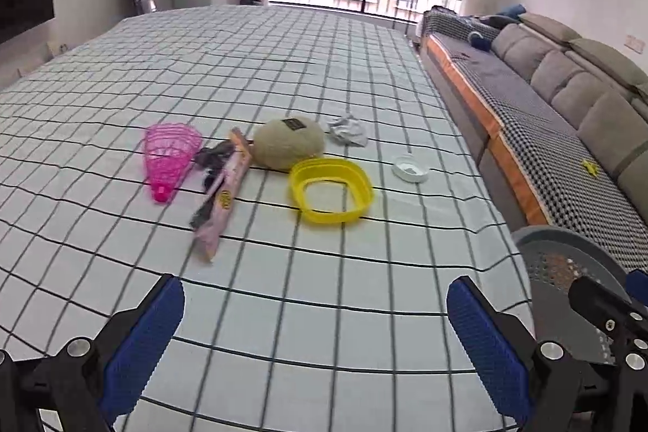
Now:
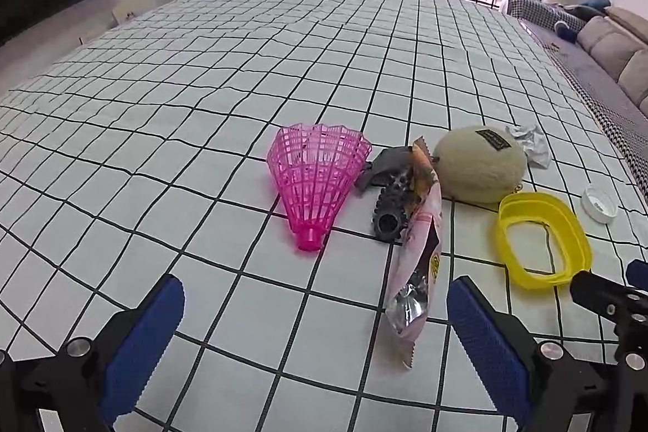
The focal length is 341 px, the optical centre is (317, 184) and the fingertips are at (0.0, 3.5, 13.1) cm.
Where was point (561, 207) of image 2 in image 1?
[355, 167]
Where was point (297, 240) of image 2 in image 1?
[154, 196]
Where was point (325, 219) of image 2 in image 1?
[171, 183]
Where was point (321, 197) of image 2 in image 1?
[167, 170]
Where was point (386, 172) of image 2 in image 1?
[215, 153]
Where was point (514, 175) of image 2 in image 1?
[305, 147]
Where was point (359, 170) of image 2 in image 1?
[196, 152]
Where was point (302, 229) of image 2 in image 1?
[155, 189]
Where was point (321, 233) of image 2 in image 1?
[169, 191]
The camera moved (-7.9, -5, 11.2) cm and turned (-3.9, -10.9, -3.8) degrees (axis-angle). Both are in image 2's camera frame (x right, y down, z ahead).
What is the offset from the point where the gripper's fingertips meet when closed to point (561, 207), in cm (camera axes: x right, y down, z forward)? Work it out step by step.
In image 1: (355, 167)
Lens distortion: too large to triangulate
Depth ≈ 20.1 cm
Right of the camera ≈ 17.9 cm
Down from the camera ≈ 1.6 cm
From the fingertips = (right, down, depth) - fingertips = (17.9, 1.6, 20.1) - (0.0, 3.5, 13.1) = (17.9, -1.9, 7.0) cm
If I closed now, would that point be between the fingertips? no
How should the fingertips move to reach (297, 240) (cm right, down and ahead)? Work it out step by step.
In image 1: (154, 196)
Lens distortion: significant, but it mostly cancels in the depth
With the camera's turn undone = (154, 196) rotated by (3.9, 10.9, 3.8) degrees = (228, 165)
Shift in y = 165 - 240 = -75 px
Pixels from centre = 165 - 184 = -19 px
Depth = (focal length × move down - pixels from centre × move ahead) / shift = (341 × (-5) - (-19) × 11.2) / (-75) = (-1705 - (-212.8)) / (-75) = -1492.2 / (-75) = 19.9 cm
Right of the camera = (x - centre x) × depth / focal length = (297 - 317) × 19.9 / 341 = -1.2 cm
Down from the camera = (y - centre y) × depth / focal length = (240 - 184) × 19.9 / 341 = 3.3 cm
From the fingertips = (right, down, depth) - fingertips = (-1.2, 3.3, 19.9) - (0.0, 3.5, 13.1) = (-1.2, -0.2, 6.8) cm
If I closed now, would that point be between the fingertips? no
